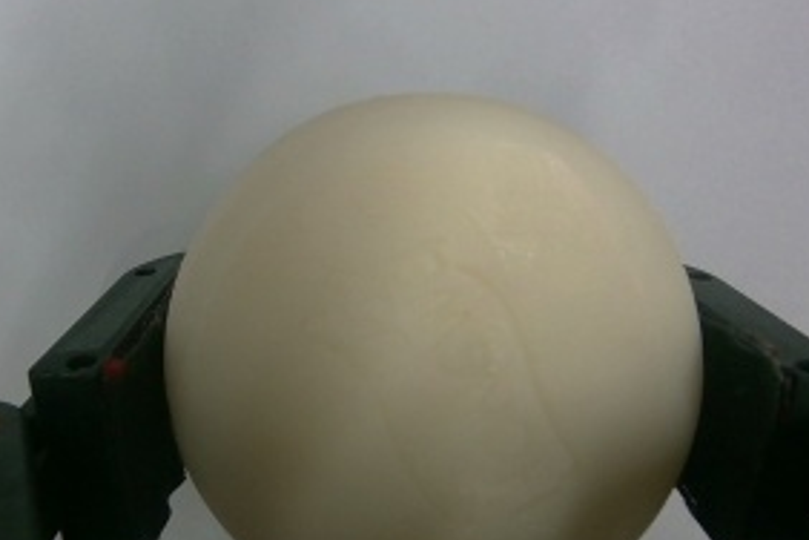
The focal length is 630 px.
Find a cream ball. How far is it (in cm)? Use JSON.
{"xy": [434, 346], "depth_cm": 6.8}
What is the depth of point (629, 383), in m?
0.070
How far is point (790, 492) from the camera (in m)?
0.070
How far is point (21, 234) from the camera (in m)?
0.160
